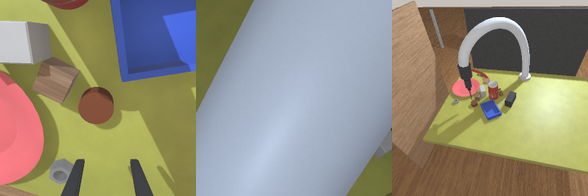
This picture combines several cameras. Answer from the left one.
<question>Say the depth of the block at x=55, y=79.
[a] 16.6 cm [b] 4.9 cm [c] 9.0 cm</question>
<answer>a</answer>
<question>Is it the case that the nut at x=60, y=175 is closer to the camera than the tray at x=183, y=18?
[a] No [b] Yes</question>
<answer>a</answer>
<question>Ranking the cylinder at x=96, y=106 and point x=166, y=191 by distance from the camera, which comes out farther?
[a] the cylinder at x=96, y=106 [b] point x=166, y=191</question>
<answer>b</answer>
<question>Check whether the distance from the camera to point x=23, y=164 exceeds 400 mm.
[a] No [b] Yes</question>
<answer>a</answer>
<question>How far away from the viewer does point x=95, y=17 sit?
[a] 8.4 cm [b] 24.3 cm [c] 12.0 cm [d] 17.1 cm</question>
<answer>d</answer>
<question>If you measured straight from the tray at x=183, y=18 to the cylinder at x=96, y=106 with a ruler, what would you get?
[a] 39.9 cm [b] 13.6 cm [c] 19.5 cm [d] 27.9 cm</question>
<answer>b</answer>
